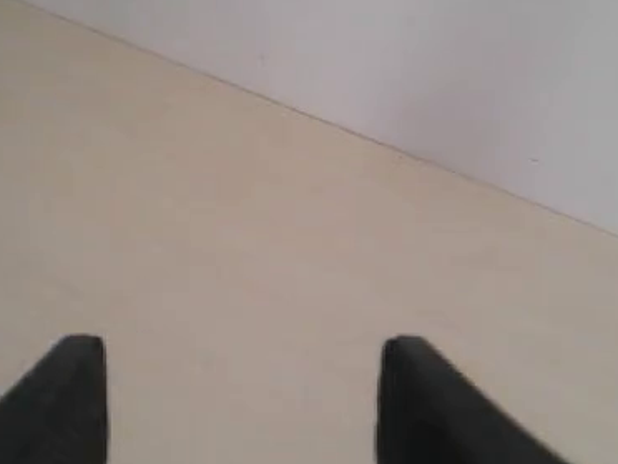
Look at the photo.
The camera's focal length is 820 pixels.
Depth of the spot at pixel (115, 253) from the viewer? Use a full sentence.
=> The camera is separated from the spot at pixel (115, 253) by 61 centimeters.
